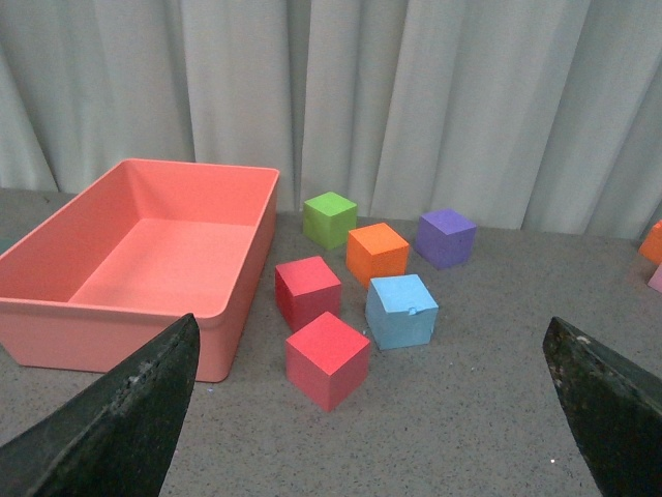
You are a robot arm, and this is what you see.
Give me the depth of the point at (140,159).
about 62.4cm

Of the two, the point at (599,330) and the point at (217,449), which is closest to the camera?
the point at (217,449)

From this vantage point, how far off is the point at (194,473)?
about 33.8cm

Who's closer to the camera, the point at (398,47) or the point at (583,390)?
the point at (583,390)

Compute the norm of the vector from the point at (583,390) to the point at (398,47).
about 61.0cm

